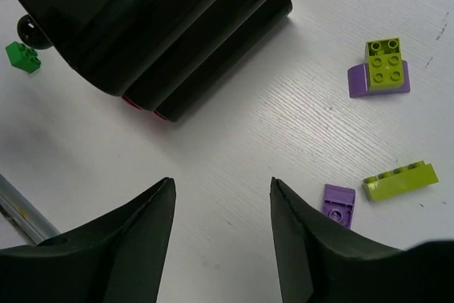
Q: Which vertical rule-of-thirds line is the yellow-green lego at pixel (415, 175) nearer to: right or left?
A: Right.
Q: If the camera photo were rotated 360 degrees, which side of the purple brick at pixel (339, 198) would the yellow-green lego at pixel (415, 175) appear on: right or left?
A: Right.
